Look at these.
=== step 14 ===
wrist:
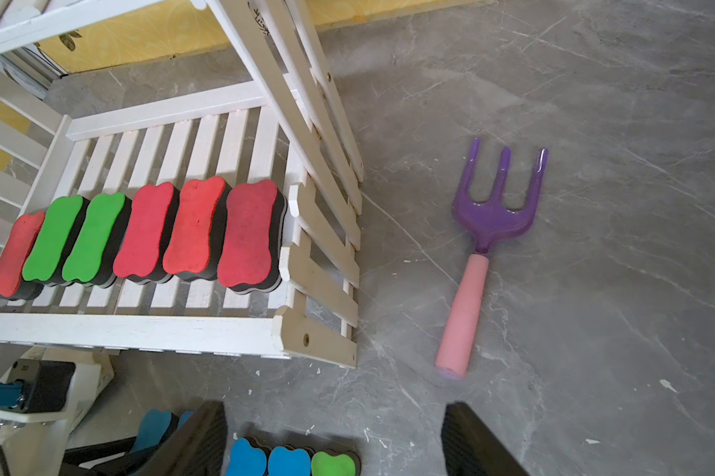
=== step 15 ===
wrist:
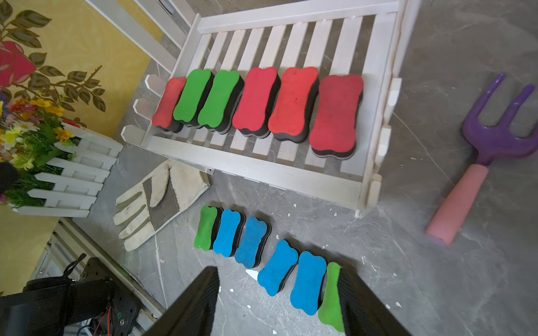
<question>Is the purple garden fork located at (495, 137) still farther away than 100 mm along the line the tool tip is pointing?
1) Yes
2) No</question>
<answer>1)</answer>
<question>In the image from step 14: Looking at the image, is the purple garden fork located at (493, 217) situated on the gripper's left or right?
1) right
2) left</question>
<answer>1)</answer>
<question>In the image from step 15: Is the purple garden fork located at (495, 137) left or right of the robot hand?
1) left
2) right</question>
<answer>2)</answer>
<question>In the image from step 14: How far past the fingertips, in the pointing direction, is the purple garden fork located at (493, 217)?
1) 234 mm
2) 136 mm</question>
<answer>1)</answer>
